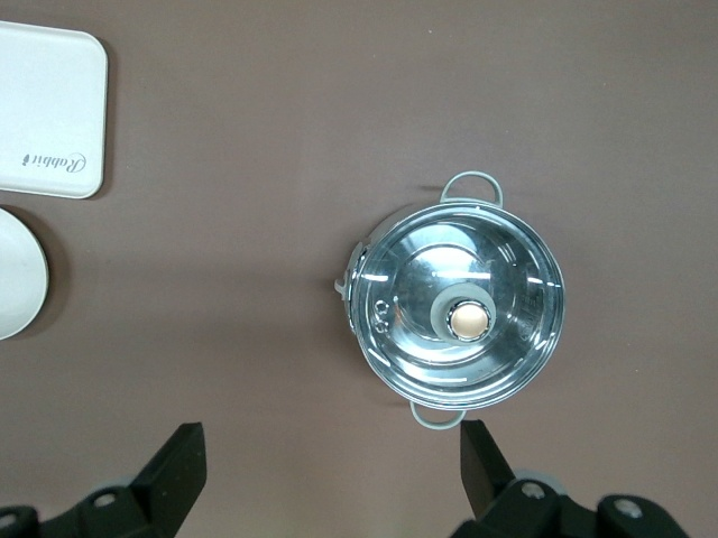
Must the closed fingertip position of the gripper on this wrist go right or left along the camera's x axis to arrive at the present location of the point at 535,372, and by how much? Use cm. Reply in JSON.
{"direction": "right", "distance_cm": 21.1}

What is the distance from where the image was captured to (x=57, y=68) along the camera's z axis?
1.907 feet

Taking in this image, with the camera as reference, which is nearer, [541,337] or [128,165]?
[541,337]

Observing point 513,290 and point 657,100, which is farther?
point 657,100

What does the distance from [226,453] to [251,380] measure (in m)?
0.123

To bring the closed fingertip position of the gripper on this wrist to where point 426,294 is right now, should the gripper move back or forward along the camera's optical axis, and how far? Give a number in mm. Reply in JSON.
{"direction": "forward", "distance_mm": 371}

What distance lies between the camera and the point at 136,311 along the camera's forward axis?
62.9 centimetres

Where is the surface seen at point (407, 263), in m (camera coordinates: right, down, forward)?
(0.058, -0.009, 0.552)

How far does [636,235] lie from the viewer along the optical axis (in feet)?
1.987

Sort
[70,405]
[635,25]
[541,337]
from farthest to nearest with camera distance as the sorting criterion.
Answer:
[70,405] > [635,25] > [541,337]

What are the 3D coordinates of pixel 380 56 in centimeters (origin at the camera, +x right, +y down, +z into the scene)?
(2.5, -28.6, 57.7)

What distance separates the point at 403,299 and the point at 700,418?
1.636ft

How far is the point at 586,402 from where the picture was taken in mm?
639

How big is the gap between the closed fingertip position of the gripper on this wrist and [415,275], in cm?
40.5

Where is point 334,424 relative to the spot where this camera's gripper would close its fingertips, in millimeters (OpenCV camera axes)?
(-29, 170, 483)

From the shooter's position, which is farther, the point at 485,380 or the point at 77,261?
the point at 77,261

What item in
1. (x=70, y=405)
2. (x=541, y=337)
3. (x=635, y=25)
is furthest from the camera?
(x=70, y=405)

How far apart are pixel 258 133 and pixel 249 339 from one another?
0.291 meters

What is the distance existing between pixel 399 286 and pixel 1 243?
56.9 cm

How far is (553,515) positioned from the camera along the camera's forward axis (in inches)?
3.79

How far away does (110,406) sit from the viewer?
64.8 cm

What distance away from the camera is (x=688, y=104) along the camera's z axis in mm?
580

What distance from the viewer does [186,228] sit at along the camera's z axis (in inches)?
24.10

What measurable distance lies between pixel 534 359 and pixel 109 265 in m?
0.588

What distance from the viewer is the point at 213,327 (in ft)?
2.069

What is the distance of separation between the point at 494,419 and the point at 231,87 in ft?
1.978

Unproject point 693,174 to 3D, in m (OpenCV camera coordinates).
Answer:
(0.458, -0.133, 0.593)
